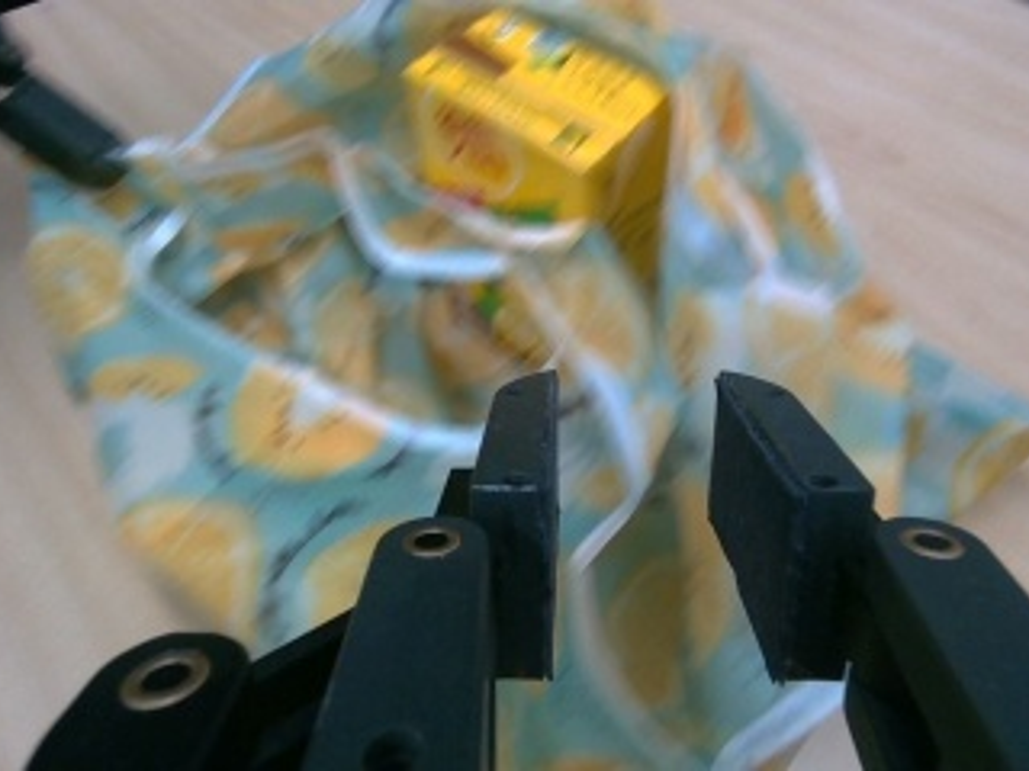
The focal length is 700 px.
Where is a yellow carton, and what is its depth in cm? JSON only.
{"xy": [538, 114], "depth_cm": 17.5}
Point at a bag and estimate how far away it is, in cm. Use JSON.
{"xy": [297, 310], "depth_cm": 24.5}
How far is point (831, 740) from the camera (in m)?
0.19
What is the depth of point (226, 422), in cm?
20.5
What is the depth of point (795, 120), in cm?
34.9
